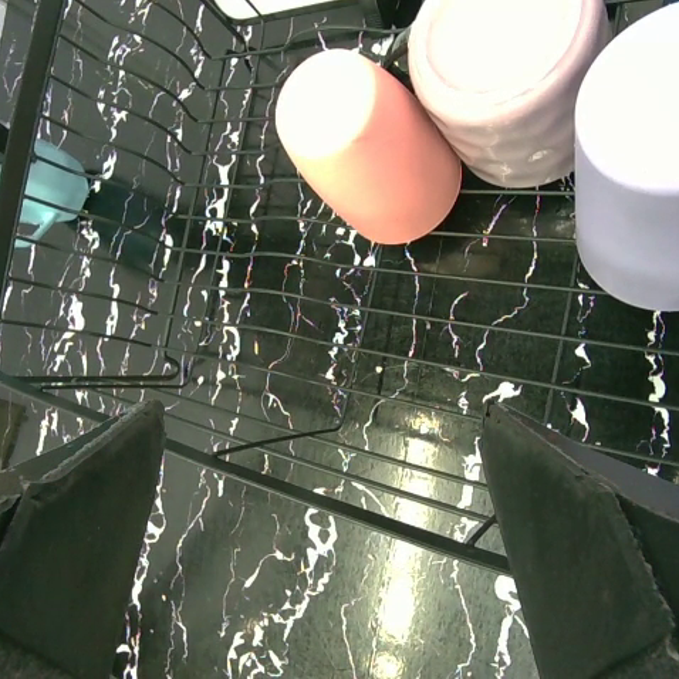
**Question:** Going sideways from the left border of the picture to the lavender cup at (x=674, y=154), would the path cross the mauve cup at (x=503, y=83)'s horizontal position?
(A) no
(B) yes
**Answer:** B

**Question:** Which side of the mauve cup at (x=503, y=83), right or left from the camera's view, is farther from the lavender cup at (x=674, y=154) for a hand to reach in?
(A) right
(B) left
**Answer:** B

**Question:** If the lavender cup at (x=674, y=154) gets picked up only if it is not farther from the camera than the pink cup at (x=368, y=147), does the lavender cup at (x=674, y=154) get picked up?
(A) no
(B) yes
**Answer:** B

